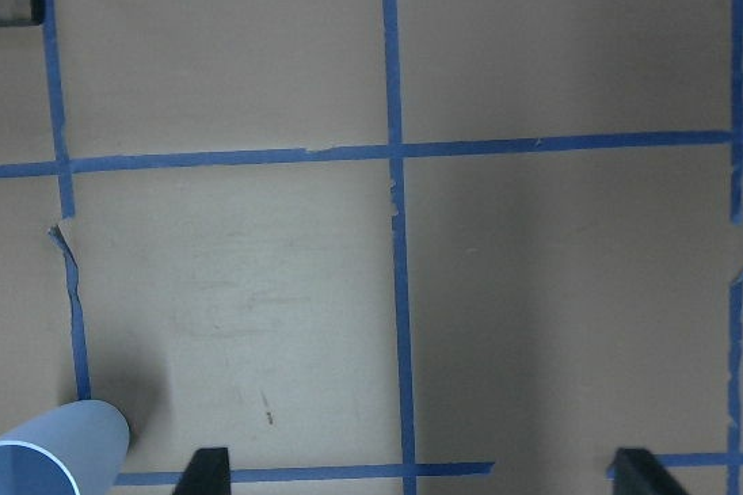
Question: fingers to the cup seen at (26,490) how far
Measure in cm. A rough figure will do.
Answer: Close to 34 centimeters.

